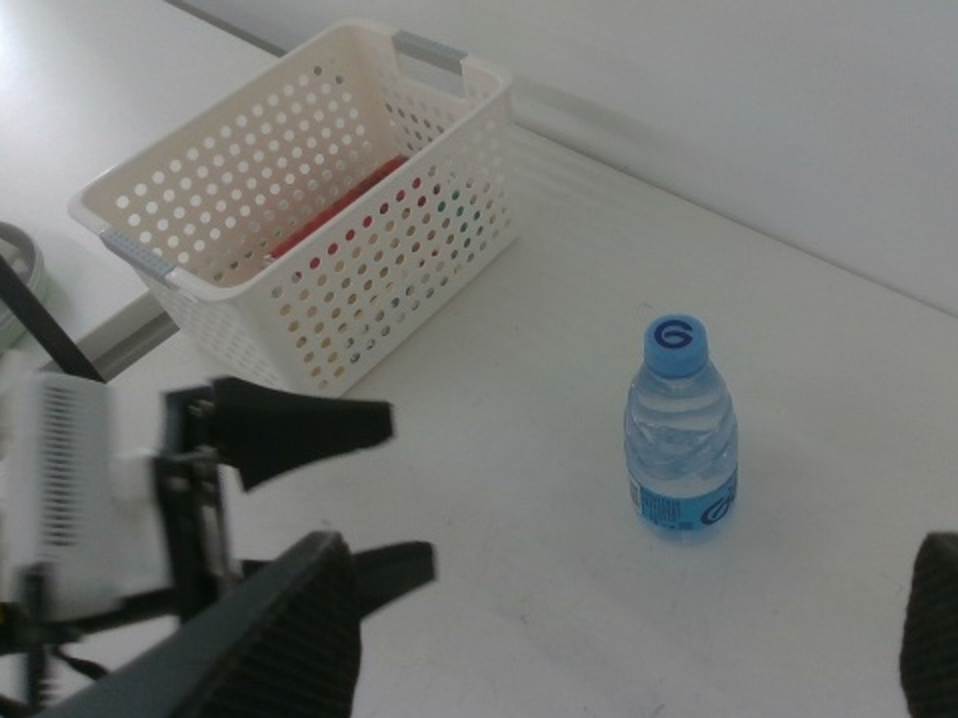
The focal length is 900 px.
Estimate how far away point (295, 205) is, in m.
0.75
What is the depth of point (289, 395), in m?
0.39
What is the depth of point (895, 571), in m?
0.53
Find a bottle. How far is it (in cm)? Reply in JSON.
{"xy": [683, 423], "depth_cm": 47.0}
